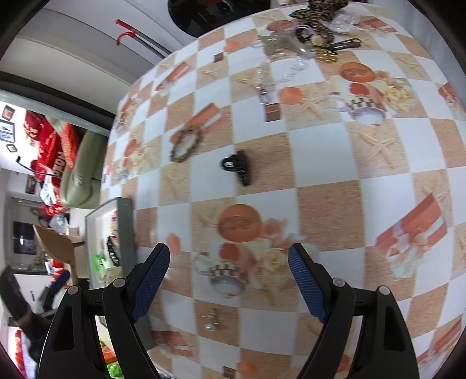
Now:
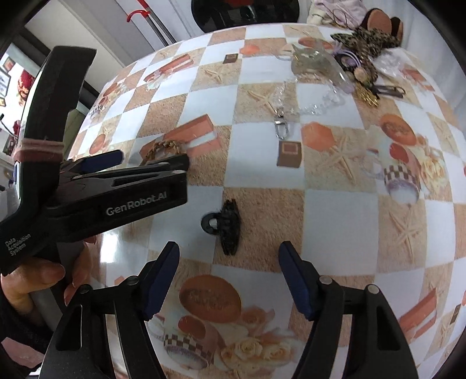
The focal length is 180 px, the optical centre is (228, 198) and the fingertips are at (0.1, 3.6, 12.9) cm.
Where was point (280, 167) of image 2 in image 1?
[267, 122]
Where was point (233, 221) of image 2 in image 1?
[244, 163]
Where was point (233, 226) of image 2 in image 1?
[245, 166]
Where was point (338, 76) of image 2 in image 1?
[298, 49]
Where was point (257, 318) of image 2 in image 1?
[274, 228]
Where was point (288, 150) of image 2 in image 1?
[271, 110]
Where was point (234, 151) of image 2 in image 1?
[236, 120]
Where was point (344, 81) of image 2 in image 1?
[302, 51]
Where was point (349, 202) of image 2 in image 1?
[322, 132]
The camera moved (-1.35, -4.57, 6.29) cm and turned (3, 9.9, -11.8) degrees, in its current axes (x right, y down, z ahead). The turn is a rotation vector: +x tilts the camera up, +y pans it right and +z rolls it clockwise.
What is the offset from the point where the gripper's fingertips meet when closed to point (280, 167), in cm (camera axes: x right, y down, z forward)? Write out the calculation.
Same point in image 1: (267, 122)
Lens distortion: too large to triangulate
Estimated depth ≈ 13.9 cm
Right of the camera ≈ 4.2 cm
Down from the camera ≈ -2.6 cm
From the fingertips = (right, down, depth) − fingertips = (4.2, -2.6, 13.9) − (0.1, 3.6, 12.9) = (4.1, -6.2, 1.0) cm
Between the fingers? no
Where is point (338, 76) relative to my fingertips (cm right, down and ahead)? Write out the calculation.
Same point in image 1: (298, 49)
Lens distortion: noticeable, but triangulation still works here
Without the rotation = (298, 49) rotated by (-3, -9.9, 11.8) degrees = (287, 85)
Shift in x = 287 − 338 = -51 px
Pixels from centre = 287 − 228 = 59 px
Depth = (focal length × move right − pixels from centre × move ahead) ÷ shift = (180 × (-1.35) − 59 × 6.29) ÷ (-51) = (-243 − 371.11) ÷ (-51) = -614.11 ÷ (-51) = 12.0 cm
Right of the camera ≈ 10.9 cm
Down from the camera ≈ -12.0 cm
From the fingertips = (right, down, depth) − fingertips = (10.9, -12.0, 12.0) − (0.1, 3.6, 12.9) = (10.8, -15.6, -0.9) cm
Between the fingers? no
